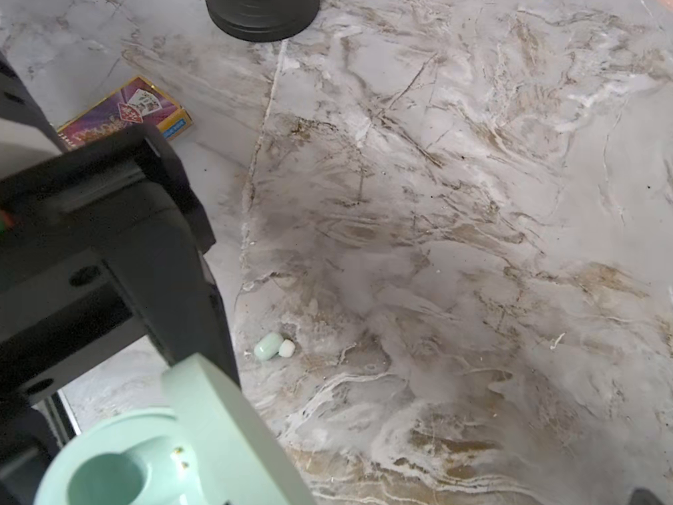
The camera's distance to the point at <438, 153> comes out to 417 millimeters.
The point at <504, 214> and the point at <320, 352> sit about 194 millimeters from each other.
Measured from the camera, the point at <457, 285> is 360 millimeters away.
